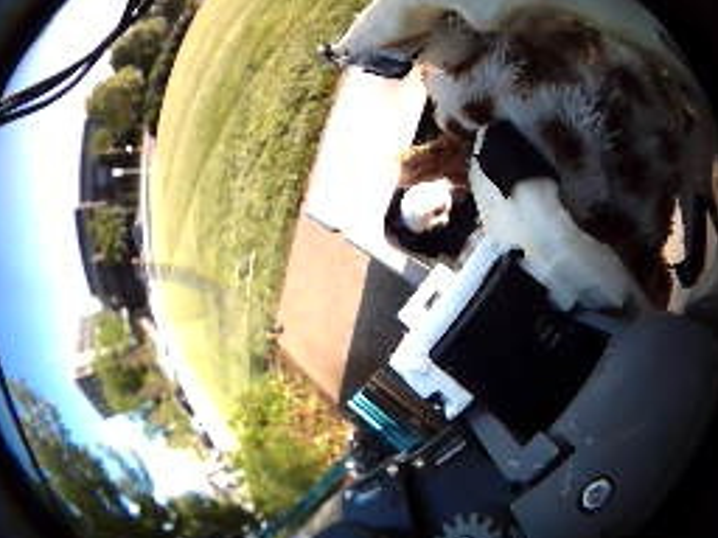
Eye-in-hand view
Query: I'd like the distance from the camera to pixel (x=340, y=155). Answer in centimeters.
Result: I'd estimate 52.4 cm.
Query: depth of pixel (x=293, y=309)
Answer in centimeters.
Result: About 172.4 cm from the camera.
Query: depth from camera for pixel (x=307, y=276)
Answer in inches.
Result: The camera is 60.3 in from pixel (x=307, y=276).
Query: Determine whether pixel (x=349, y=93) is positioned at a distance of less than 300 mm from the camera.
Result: No.
